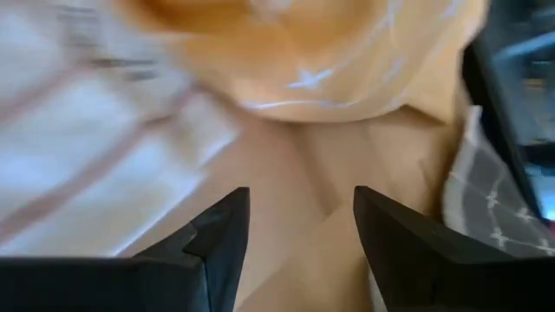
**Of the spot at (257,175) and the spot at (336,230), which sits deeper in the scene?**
The spot at (336,230).

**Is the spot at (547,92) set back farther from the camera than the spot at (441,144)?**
Yes.

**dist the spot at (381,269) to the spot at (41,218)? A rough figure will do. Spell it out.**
Twelve centimetres.

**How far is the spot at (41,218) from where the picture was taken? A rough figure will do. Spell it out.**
Eleven centimetres.

